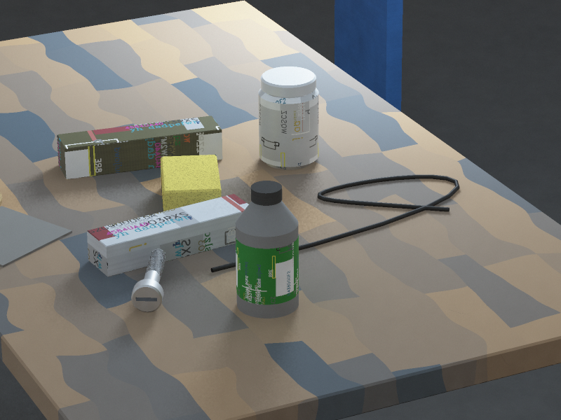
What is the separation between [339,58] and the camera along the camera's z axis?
3.98m

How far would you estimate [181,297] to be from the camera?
2.18m

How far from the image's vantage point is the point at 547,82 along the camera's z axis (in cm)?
441.5

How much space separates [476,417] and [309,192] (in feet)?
2.98

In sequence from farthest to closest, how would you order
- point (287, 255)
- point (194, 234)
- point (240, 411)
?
point (194, 234) → point (287, 255) → point (240, 411)

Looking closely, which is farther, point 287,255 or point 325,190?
point 325,190

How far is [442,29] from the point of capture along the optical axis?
184.93 inches

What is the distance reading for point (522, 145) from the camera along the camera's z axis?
162.58 inches

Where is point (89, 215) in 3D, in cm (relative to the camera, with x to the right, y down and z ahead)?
(-20.4, 0.6, 235.8)

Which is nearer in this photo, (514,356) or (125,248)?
(514,356)

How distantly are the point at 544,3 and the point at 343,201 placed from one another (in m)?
2.56

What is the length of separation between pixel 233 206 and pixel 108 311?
20.8 cm

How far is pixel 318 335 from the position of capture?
2.11 meters

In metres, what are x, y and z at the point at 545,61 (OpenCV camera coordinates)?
(0.543, -0.306, 4.524)

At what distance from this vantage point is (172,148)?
2466 millimetres

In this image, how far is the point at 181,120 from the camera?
2498 mm

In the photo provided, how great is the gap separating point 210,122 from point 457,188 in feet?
0.97
